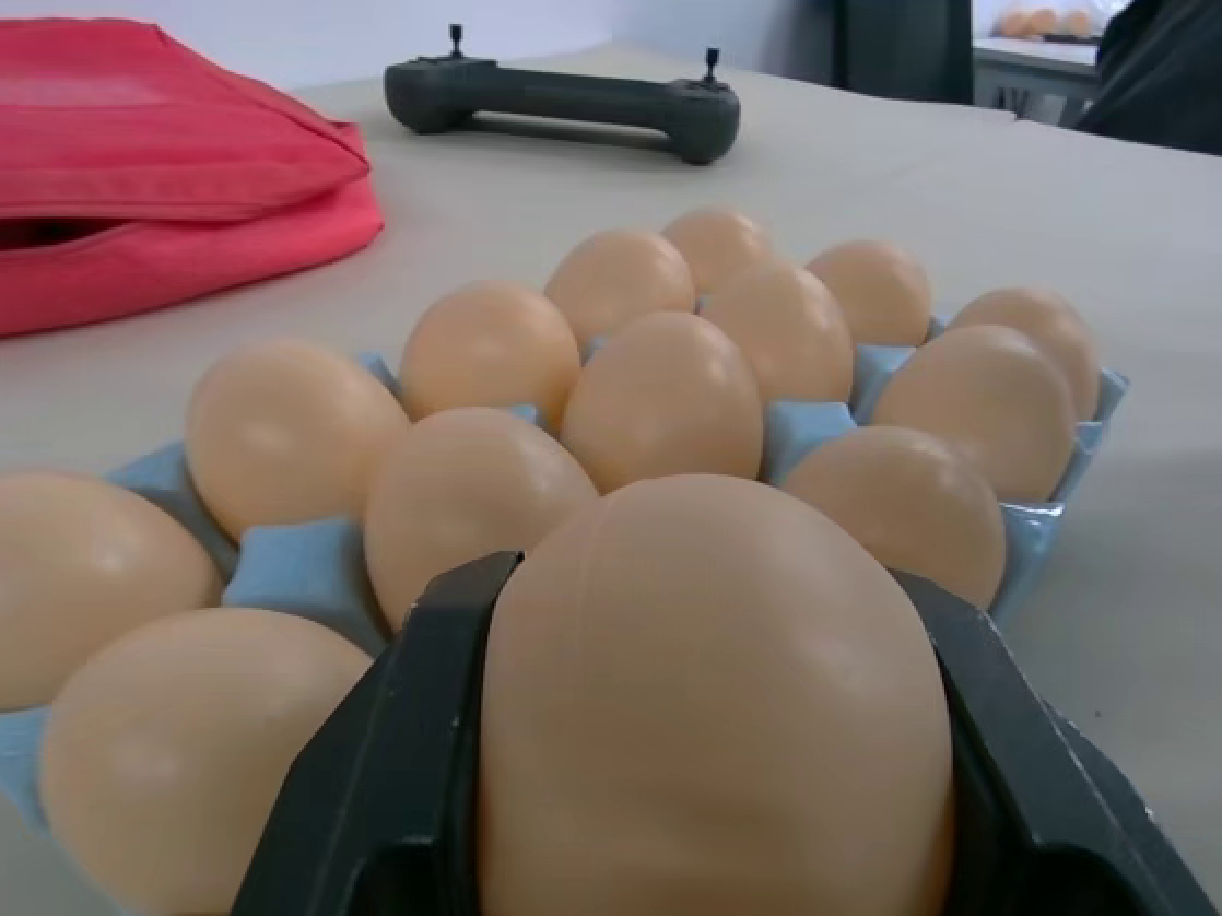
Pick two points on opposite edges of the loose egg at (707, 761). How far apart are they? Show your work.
Real span ≈ 3.4 cm
Opposite edges: (482, 761), (952, 761)
Span in the image = 952 - 482 = 470 px
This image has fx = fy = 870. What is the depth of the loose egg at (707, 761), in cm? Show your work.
Distance = focal length * real span / span in the image = 870 * 3.4 / 470 = 6.3 cm
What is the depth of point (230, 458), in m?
0.149
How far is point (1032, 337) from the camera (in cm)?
19.8
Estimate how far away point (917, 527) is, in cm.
13.3
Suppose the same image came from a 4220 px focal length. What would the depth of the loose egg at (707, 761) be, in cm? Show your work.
Distance = focal length * real span / span in the image = 4220 * 3.4 / 470 = 30.5 cm
